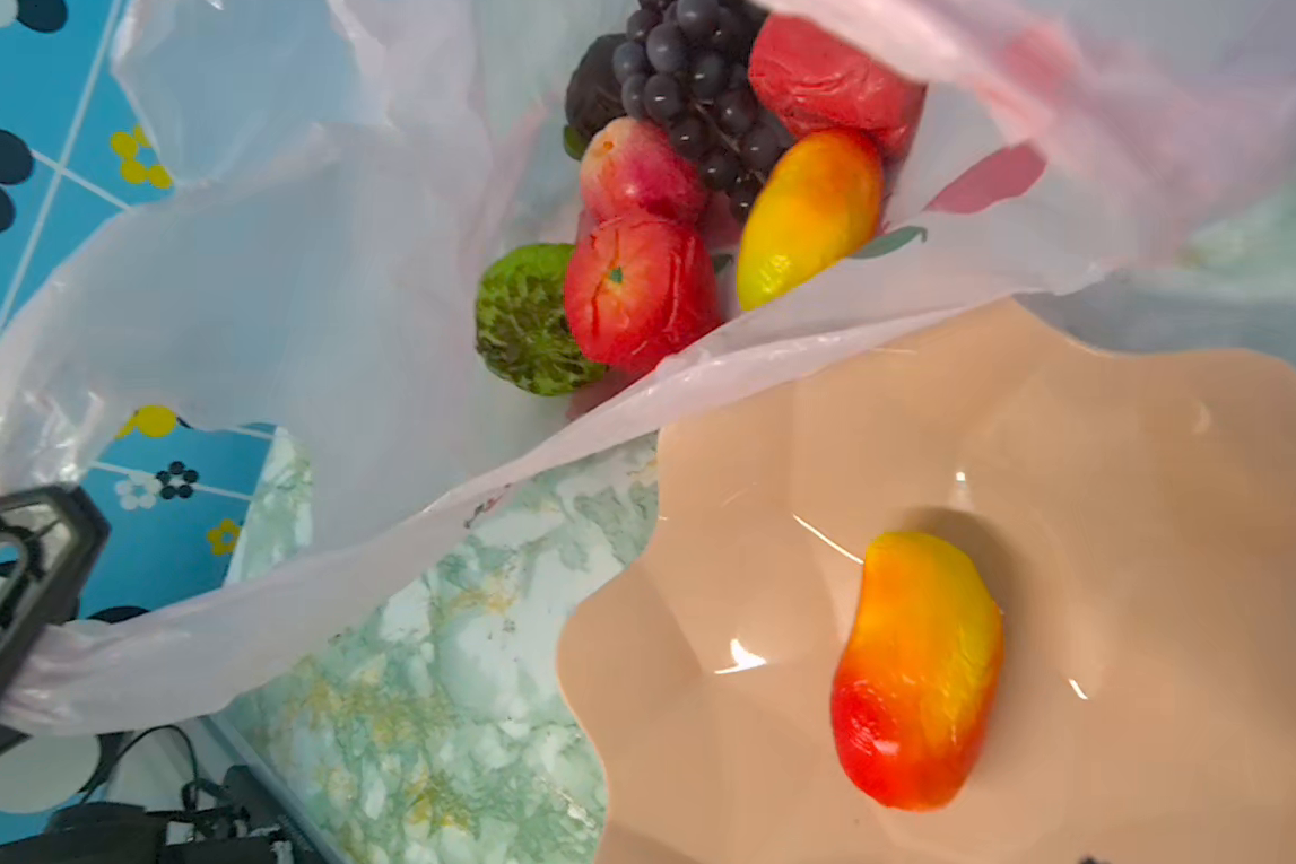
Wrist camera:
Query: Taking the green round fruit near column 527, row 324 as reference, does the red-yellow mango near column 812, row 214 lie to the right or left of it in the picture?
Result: right
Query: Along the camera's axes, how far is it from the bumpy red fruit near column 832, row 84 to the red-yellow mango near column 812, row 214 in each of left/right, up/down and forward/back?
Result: left by 0.008 meters; down by 0.050 meters; back by 0.005 meters
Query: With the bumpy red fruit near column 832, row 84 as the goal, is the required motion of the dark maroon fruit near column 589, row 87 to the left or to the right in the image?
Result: right
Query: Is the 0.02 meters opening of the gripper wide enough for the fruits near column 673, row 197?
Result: no
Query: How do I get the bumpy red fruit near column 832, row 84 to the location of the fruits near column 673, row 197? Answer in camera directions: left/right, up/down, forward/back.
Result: left by 0.063 meters; down by 0.026 meters; forward by 0.043 meters
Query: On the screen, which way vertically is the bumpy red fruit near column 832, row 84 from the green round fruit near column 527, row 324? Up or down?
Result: up
